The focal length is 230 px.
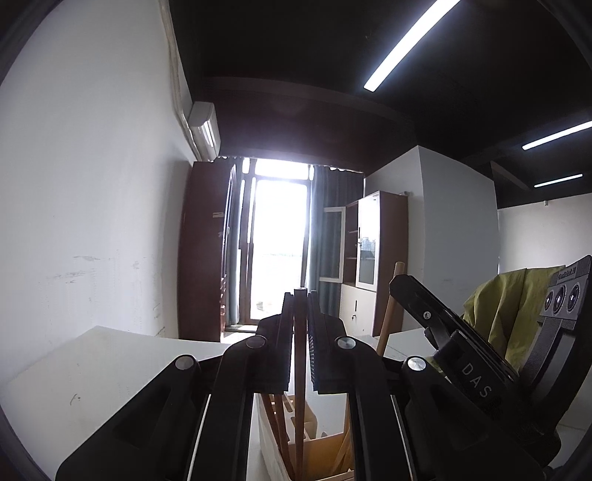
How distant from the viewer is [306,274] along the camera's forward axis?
3.235 metres

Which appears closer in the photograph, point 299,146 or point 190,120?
point 190,120

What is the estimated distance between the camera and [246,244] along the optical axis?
3.251 meters

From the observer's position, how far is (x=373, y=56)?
1559 millimetres

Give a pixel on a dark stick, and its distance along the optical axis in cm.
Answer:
(300, 370), 10.1 cm

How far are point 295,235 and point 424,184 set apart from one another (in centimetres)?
197.9

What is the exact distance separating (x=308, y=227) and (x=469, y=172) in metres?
2.475

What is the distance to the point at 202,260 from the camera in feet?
6.708

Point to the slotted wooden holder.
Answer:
(296, 444)

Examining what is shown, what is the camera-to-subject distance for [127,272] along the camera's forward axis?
98.7 cm

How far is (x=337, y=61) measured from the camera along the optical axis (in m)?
1.692

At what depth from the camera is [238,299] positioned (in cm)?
315.2

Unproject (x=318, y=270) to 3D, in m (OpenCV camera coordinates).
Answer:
(0.261, 0.369, 3.219)

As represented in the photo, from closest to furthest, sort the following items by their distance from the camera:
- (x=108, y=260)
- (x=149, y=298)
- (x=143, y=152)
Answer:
(x=108, y=260) < (x=143, y=152) < (x=149, y=298)

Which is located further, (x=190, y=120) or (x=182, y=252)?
(x=182, y=252)

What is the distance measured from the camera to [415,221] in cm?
223.8

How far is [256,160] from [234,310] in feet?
7.574

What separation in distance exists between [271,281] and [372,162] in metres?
2.391

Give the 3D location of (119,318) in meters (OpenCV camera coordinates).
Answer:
(-0.944, 0.384, 0.861)
